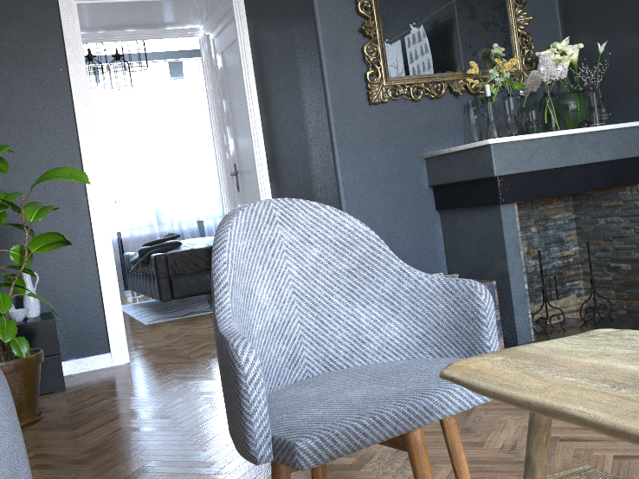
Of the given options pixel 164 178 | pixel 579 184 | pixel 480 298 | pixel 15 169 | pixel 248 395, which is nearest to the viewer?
pixel 248 395

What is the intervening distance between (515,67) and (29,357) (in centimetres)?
292

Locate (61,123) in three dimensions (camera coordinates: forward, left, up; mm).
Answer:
(4494, 1531, 687)

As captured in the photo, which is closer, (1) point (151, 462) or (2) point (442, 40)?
(1) point (151, 462)

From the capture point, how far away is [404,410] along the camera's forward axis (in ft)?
4.57

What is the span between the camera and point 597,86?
13.4 feet

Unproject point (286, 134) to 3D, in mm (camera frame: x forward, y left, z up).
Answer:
(4513, 197, 617)

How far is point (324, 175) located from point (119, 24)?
2239mm

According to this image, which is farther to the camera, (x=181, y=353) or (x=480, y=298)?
(x=181, y=353)

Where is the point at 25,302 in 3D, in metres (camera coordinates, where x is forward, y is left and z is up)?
(4.15, 1.61, -0.35)

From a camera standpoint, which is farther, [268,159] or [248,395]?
[268,159]

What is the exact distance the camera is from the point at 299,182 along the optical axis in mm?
4427

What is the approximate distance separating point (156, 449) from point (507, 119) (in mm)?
2466

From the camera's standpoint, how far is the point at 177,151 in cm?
926

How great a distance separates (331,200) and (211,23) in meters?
2.18

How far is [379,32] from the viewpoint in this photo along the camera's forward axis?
13.0ft

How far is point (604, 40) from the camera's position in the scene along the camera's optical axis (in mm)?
4128

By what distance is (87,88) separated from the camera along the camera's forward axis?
454cm

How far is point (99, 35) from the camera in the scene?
17.9 ft

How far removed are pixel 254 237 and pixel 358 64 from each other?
2.48 meters

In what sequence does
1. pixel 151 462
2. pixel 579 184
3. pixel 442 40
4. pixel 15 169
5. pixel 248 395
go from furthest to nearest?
pixel 15 169 > pixel 442 40 > pixel 579 184 > pixel 151 462 > pixel 248 395

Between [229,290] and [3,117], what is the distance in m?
3.41

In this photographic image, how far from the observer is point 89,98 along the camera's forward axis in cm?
455
